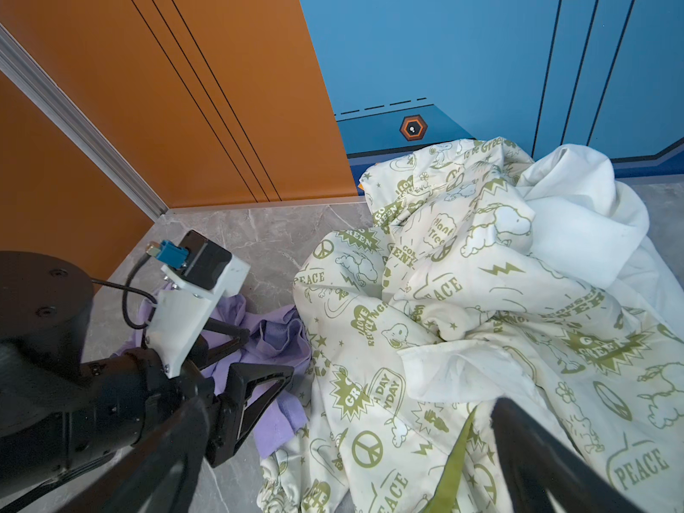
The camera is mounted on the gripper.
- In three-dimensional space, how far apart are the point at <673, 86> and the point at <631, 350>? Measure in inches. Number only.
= 13.5
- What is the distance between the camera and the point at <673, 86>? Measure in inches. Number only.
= 14.0
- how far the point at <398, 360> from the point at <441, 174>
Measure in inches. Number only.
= 11.1
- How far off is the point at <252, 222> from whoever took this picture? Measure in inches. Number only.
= 25.9
